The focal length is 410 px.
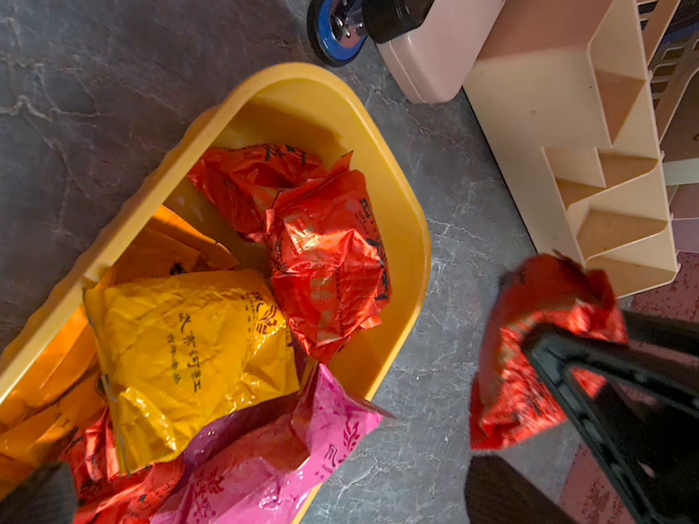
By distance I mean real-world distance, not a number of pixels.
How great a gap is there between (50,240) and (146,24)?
0.344 feet

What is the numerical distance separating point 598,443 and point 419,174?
0.207m

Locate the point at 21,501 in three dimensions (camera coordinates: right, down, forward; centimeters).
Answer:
(-6.3, 4.3, 7.1)

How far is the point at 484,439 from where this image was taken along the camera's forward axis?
0.200 m

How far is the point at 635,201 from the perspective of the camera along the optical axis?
17.74 inches

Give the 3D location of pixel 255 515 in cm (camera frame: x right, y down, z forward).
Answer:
(-4.1, 10.0, 17.4)

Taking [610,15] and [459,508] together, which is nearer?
[610,15]

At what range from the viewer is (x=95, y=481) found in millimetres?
153

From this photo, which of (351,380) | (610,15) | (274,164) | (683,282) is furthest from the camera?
(683,282)

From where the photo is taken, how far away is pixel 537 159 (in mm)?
372

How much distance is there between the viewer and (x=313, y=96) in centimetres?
18.9

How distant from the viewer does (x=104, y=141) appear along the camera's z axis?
0.572ft

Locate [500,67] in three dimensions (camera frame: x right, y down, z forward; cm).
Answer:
(10.2, -12.9, 31.2)

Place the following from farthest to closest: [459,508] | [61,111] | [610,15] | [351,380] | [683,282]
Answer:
[683,282] > [459,508] > [610,15] > [351,380] > [61,111]

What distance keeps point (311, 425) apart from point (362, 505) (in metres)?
0.236

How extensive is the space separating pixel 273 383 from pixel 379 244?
0.077m

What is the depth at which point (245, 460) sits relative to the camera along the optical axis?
0.179m

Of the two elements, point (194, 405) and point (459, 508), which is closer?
point (194, 405)

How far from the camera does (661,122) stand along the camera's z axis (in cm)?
41.5

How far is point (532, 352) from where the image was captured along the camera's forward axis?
0.176 m

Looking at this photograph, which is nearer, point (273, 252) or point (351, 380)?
point (273, 252)

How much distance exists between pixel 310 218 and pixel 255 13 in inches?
4.69

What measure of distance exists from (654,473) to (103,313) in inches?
7.99
